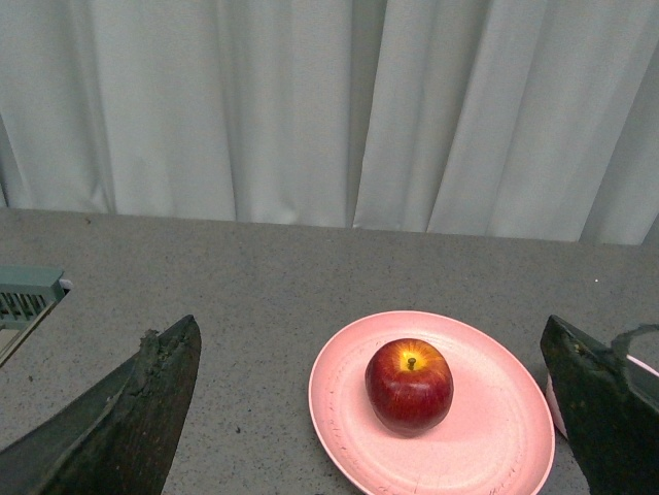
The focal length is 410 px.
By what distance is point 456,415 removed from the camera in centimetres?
39.8

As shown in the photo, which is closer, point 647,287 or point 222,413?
point 222,413

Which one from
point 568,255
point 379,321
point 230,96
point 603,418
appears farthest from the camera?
point 568,255

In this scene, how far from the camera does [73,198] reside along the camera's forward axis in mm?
699

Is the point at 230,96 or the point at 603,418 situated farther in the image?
the point at 230,96

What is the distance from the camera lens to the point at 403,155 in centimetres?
63.5

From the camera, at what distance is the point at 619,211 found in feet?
2.274

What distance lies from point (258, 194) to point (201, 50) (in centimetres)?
23.0

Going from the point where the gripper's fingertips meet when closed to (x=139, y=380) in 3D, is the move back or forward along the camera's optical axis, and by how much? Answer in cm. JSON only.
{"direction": "back", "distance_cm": 2.8}

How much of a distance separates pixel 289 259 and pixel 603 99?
50.7cm

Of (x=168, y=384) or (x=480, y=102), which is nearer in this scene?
(x=168, y=384)

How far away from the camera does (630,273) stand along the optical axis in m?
0.643

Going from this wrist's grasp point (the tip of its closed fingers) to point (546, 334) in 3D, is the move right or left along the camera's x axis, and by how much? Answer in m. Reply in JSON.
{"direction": "right", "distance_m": 0.042}

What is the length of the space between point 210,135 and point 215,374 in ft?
1.221

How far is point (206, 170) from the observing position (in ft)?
2.177

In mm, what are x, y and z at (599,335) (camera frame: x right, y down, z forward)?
(345, 104, 518)

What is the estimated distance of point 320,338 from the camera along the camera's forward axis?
483 mm

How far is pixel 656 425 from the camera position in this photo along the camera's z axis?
0.068m

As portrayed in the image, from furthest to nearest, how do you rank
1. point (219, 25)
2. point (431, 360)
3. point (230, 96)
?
point (230, 96) → point (219, 25) → point (431, 360)

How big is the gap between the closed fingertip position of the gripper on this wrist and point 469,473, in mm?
322

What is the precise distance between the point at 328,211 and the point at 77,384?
0.434 metres

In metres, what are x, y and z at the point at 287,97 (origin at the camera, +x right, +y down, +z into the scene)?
(-0.059, -0.228, 0.597)

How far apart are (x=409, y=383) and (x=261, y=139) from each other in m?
0.443

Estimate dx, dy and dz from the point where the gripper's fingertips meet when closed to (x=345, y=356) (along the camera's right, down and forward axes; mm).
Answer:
(8, 91, 339)

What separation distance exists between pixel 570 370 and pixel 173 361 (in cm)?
8.4

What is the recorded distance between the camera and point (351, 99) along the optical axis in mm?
606

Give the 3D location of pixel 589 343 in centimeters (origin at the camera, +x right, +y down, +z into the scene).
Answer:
(5.5, 1.9, 8.5)
